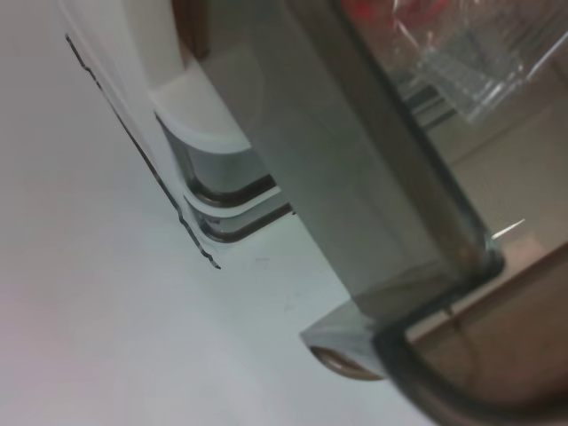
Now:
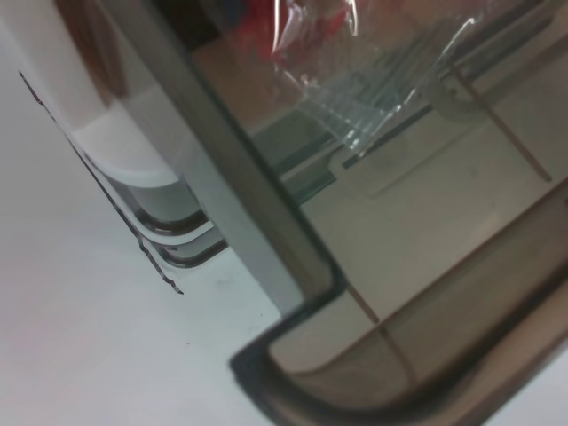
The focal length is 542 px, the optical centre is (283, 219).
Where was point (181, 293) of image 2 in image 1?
[218, 268]
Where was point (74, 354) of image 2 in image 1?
[111, 322]
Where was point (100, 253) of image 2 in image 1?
[140, 223]
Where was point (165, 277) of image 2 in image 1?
[203, 251]
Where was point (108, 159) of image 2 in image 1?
[183, 121]
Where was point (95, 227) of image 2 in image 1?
[136, 198]
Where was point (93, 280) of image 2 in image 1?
[132, 250]
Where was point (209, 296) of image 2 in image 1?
[246, 273]
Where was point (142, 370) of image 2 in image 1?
[177, 342]
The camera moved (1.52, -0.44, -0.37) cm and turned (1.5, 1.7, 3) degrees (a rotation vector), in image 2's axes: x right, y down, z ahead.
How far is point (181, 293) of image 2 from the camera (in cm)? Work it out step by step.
Same point in image 1: (218, 268)
Lens distortion: small
With the camera's turn undone = (218, 268) rotated by (-1.5, -1.7, -3) degrees = (204, 286)
Shift in x = 204 - 181 = 23 px
Pixels from centre = 204 - 283 = -79 px
Depth = (focal length * move right - pixels from centre * move ahead) / shift = (542 * 1.52 - (-79) * (-0.37)) / 23 = (823.84 - 29.23) / 23 = 794.61 / 23 = 34.5 cm
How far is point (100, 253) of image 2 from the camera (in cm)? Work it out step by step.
Same point in image 1: (140, 223)
Lens distortion: small
With the camera's turn undone = (140, 223) rotated by (-1.5, -1.7, -3) degrees = (123, 245)
Shift in x = 123 - 100 = 23 px
Pixels from centre = 123 - 283 = -160 px
Depth = (focal length * move right - pixels from centre * move ahead) / shift = (542 * 1.52 - (-160) * (-0.37)) / 23 = (823.84 - 59.2) / 23 = 764.64 / 23 = 33.2 cm
